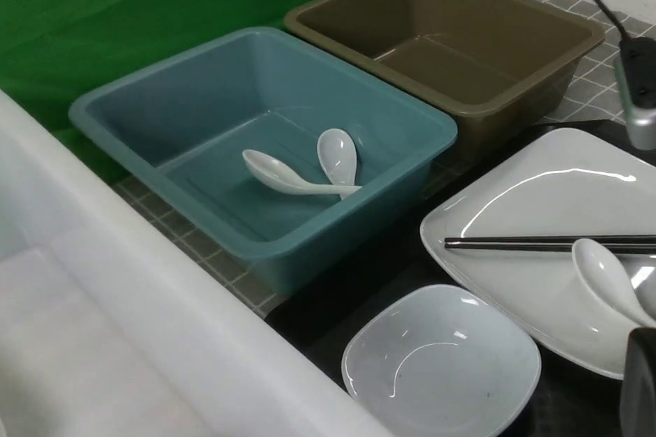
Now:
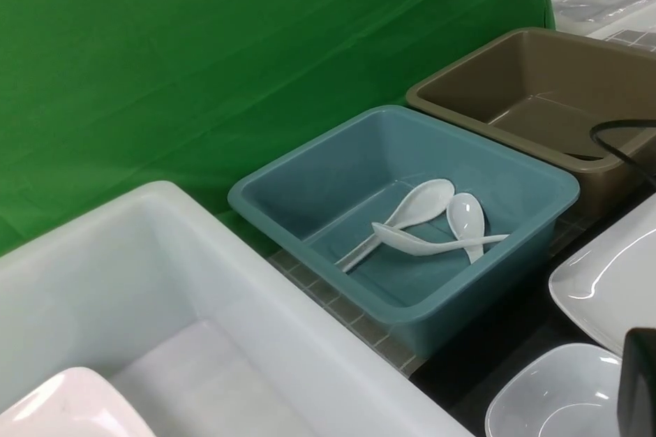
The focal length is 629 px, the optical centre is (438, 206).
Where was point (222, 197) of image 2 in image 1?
[62, 111]
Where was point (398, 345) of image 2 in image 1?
[257, 282]
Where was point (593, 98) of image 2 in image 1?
[480, 44]
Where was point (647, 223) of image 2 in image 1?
[519, 172]
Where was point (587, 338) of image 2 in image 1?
[450, 280]
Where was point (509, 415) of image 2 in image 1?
[367, 354]
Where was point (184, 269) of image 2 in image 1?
[11, 189]
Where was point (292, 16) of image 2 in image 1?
out of view
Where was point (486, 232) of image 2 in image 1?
[358, 171]
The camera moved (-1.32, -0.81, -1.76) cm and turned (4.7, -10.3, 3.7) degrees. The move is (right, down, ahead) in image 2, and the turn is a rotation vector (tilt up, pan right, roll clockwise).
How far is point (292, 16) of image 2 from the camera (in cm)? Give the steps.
In image 1: out of view, so can't triangulate
Depth ≈ 63.7 cm
